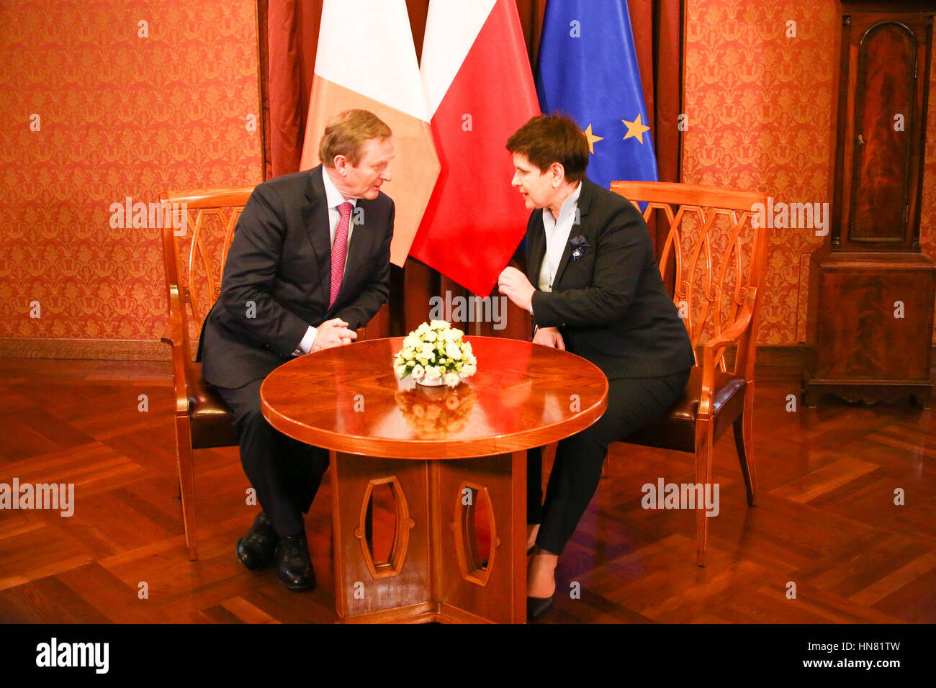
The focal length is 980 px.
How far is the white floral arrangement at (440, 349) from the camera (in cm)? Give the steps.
Endpoints: (394, 360), (476, 360)
Actual size ~ 20.2 cm
Size in pixels = 476 - 394 = 82 px
Distance from the camera = focal length * actual size / size in pixels = 980 * 20.2 / 82 = 241.4 cm
